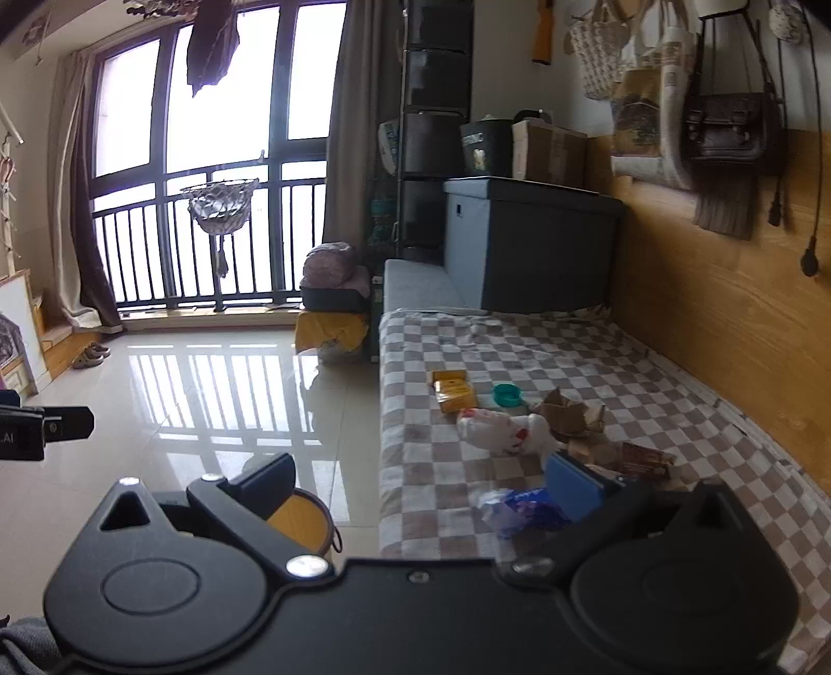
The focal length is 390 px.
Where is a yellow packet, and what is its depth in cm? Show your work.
Position in the image: (453, 392)
Opposite edges: (435, 396), (470, 383)
Size in the image = sqrt((470 - 435)**2 + (396 - 383)**2) = 37 px
Real size ~ 6.0 cm
Depth = focal length * real size / size in the image = 390 * 6.0 / 37 = 63.2 cm
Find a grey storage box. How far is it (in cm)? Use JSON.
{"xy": [530, 244], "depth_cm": 90.0}
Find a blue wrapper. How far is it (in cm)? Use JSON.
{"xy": [520, 507], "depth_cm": 35.1}
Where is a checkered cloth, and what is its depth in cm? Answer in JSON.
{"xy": [468, 353], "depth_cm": 79.0}
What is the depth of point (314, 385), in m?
1.762
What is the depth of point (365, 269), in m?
2.069
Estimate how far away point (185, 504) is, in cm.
7.6
